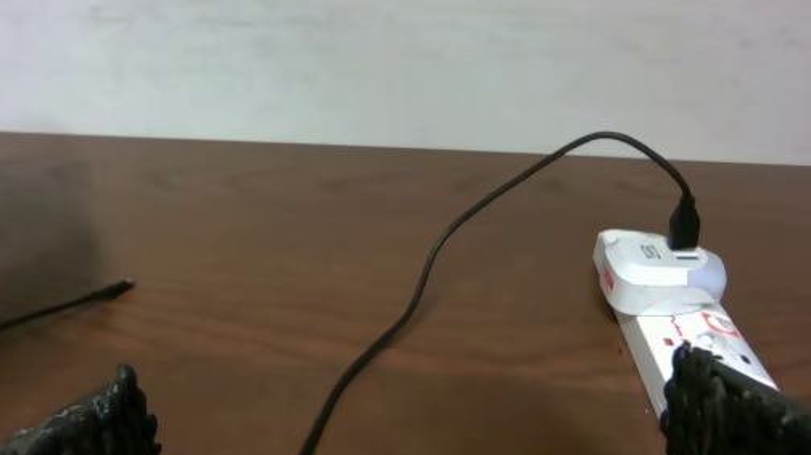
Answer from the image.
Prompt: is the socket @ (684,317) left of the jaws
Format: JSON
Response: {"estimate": false}

